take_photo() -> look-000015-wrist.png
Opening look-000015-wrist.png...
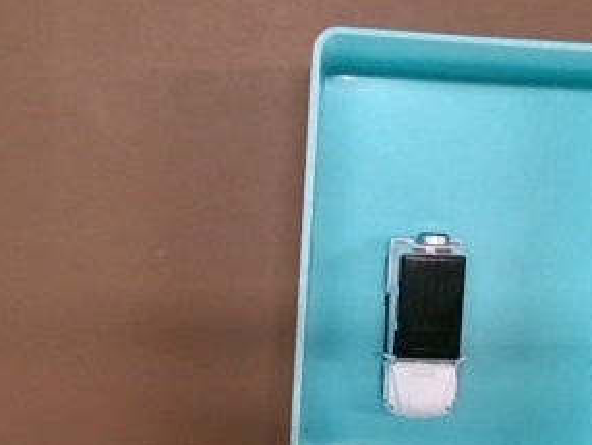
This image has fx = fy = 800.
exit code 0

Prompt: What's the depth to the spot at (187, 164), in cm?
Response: 56.7

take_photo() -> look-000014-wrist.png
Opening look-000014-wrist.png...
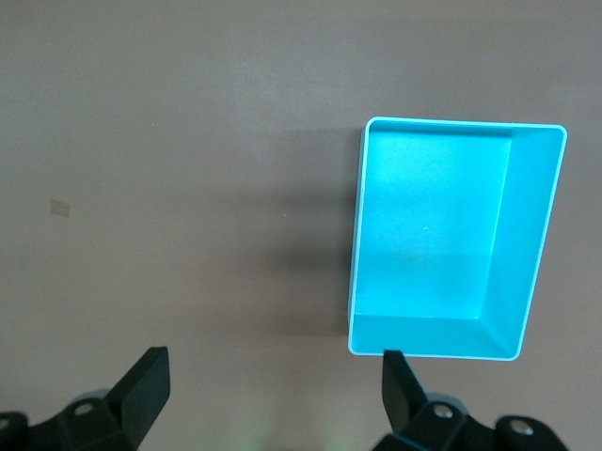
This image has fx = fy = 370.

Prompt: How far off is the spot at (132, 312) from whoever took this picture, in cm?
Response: 60.5

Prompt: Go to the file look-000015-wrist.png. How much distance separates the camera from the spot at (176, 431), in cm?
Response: 58.1

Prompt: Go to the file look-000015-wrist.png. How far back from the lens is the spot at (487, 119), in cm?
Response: 56.5

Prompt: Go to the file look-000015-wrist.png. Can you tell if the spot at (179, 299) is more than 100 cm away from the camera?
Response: no

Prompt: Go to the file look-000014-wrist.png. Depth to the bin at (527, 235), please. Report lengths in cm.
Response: 48.7

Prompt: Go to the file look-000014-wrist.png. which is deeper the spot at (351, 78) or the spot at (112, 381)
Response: spot at (112, 381)

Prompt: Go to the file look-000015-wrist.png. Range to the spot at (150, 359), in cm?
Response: 57.6

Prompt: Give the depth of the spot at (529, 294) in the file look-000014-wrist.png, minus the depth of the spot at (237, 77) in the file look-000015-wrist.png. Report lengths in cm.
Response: -8.6

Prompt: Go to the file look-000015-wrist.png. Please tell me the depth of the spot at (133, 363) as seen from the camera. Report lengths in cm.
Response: 57.7

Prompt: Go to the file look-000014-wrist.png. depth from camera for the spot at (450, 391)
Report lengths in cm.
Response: 63.3

